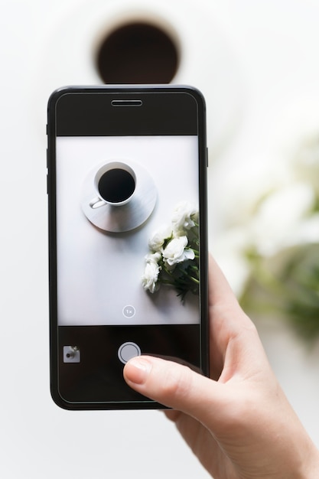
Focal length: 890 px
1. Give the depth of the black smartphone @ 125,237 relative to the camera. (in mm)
435 mm or so.
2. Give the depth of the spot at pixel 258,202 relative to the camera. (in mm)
514 mm or so.
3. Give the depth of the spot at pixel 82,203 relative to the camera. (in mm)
436 mm or so.
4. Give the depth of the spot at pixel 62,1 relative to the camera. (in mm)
533 mm or so.
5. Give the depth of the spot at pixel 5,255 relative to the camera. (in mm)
539 mm or so.
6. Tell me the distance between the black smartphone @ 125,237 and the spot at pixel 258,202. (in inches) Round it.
Somewhere around 4 in.
